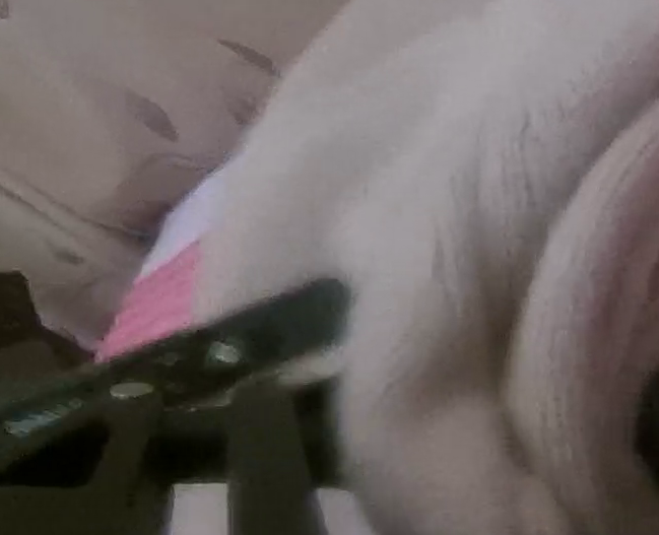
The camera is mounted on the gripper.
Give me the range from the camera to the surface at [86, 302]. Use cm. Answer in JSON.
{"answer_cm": 133.9}
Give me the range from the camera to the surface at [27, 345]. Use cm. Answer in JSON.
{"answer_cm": 31.0}
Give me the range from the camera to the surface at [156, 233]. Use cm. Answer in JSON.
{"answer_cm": 99.7}
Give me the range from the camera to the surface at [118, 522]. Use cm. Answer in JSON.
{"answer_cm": 6.8}
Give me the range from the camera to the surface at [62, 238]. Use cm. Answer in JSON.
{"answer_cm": 101.1}
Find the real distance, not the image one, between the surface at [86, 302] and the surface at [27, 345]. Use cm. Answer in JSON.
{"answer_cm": 107.6}
